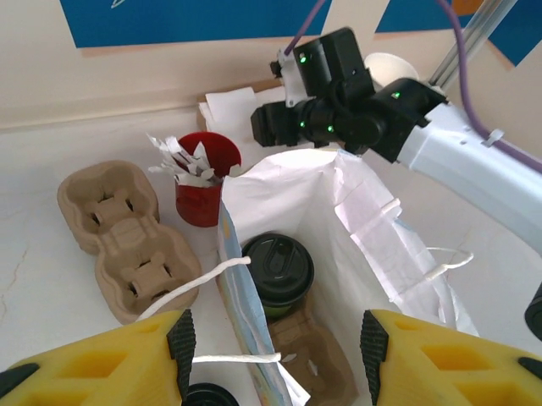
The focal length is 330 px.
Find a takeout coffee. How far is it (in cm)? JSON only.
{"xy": [278, 266], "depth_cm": 37.5}
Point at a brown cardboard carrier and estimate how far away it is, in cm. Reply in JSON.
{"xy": [330, 359], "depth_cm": 41.5}
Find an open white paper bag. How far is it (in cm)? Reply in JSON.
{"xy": [373, 228], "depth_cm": 29.0}
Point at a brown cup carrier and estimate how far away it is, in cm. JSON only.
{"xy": [127, 241], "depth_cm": 39.1}
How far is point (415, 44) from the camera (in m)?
0.738
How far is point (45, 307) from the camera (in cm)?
42.2
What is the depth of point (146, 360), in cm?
6.4
